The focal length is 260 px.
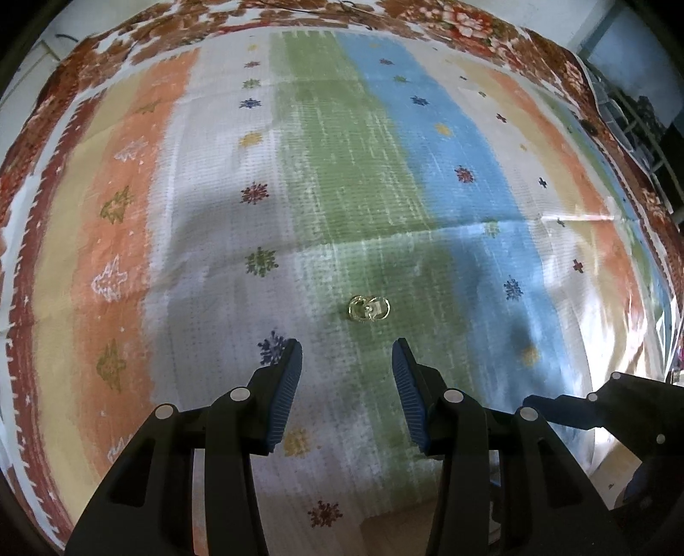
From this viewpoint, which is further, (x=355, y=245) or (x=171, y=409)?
(x=355, y=245)

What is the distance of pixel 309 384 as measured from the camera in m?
0.149

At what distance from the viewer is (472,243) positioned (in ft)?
0.647

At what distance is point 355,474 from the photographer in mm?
135

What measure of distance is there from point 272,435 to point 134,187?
0.757 ft

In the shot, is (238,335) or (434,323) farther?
(434,323)

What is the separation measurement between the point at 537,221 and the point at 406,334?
20.2 cm

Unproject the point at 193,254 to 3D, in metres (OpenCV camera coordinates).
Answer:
(-0.105, -0.019, 0.159)

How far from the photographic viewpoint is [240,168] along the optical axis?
184 mm

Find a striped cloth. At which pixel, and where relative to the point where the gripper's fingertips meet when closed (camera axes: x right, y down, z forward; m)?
(170,239), offset (-0.128, -0.066, 0.028)

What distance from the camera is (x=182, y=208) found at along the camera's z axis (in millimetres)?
167

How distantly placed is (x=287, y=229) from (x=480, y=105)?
0.335m

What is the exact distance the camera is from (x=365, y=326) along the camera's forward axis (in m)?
0.166

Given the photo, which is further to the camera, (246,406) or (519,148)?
(519,148)

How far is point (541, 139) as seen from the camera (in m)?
0.295

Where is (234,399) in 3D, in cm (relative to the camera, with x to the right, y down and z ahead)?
(-3.6, 3.8, 7.3)

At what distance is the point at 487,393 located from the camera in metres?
0.164

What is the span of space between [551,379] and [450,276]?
0.142 m
